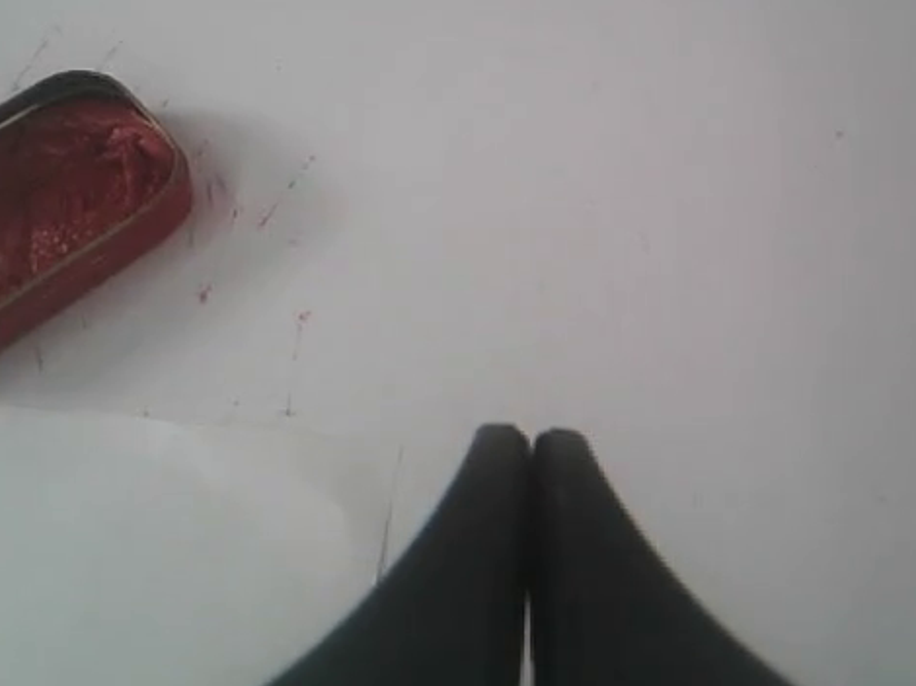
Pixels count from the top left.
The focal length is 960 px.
<question>Say how far the tool tip is from the white paper @ column 135, row 571.</question>
<answer>237 millimetres</answer>
